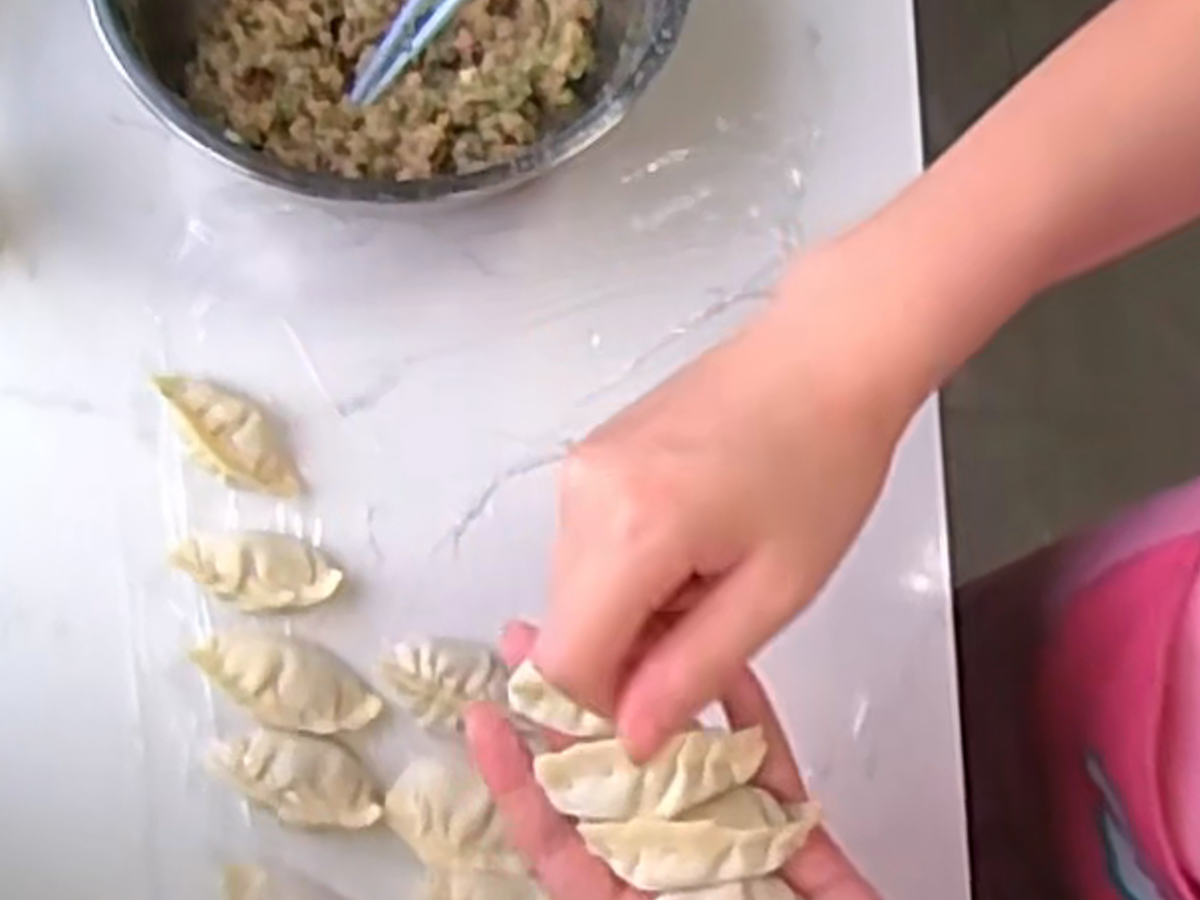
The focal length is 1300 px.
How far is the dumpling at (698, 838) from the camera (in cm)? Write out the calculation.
Opposite edges: (597, 857), (817, 810)
True span ≈ 6.1 cm
Span in the image = √((817 − 597)² + (857 − 810)²) = 225 px
Distance from the camera = focal length × true span / span in the image = 1300 × 6.1 / 225 = 35.2 cm
